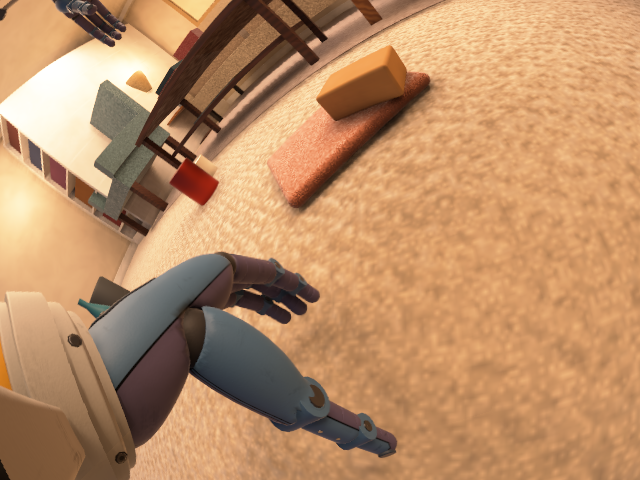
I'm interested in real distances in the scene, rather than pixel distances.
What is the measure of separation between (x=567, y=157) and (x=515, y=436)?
220 millimetres

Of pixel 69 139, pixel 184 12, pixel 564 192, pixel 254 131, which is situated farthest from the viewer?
pixel 184 12

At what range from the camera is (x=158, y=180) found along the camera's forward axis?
2.237 meters

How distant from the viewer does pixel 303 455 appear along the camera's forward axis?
0.167m

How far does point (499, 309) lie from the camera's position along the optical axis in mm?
138

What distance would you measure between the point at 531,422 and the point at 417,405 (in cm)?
8.2

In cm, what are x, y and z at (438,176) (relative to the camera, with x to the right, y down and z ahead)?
(11.9, -6.4, 23.0)

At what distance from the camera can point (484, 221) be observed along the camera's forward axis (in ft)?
0.578

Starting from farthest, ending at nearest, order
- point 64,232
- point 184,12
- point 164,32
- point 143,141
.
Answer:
point 164,32 > point 184,12 > point 64,232 > point 143,141

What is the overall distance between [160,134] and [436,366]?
244.7 centimetres

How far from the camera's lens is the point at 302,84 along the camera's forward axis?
0.837 metres

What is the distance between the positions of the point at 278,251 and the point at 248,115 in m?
1.151

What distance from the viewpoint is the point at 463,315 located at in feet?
0.508

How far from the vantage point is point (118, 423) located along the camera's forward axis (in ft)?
0.115

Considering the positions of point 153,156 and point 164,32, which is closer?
point 153,156

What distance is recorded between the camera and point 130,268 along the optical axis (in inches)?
78.94

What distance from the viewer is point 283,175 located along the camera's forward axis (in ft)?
1.337

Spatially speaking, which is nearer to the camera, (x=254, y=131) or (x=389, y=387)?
(x=389, y=387)

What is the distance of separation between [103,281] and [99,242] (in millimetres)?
1498

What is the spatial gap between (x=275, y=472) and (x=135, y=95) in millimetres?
3503

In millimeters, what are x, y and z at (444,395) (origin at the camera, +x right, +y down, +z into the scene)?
(84, 105, 133)

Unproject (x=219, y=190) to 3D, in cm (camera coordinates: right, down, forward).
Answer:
(-32.3, -15.9, 75.9)
